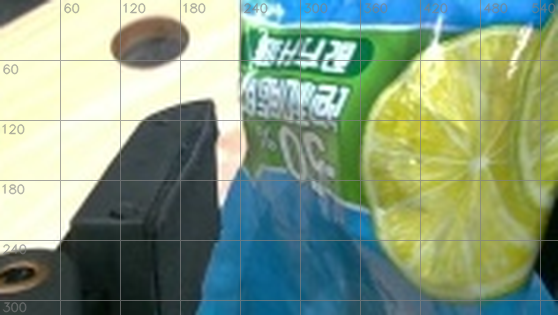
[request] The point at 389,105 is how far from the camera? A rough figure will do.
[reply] Roughly 0.10 metres.
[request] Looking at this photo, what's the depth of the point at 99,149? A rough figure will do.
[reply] Around 0.39 metres.
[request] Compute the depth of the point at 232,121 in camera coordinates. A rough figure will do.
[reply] Estimated at 0.39 metres.
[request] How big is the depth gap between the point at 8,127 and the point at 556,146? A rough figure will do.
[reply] Roughly 0.32 metres.
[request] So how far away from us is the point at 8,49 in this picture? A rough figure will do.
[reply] Around 0.44 metres.
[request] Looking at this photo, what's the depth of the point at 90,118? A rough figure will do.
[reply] It's roughly 0.40 metres from the lens.
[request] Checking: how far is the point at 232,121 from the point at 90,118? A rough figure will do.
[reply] roughly 0.08 metres
